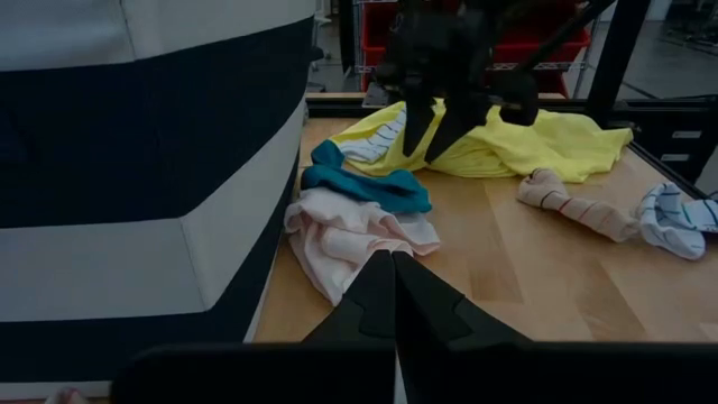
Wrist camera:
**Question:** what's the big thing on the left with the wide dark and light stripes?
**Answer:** it looks like a fabric basket or bag with navy and white stripes.

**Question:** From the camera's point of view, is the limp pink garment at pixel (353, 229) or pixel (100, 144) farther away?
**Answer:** the limp pink garment at pixel (353, 229)

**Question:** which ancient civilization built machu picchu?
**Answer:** machu picchu was built by the inca.

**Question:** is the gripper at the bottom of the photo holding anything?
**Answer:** it doesn't look like it's holding anything, though its tips are right by the pale pink cloth.

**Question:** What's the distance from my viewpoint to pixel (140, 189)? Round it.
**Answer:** 0.15m

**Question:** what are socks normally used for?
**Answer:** keeping feet warm and covered

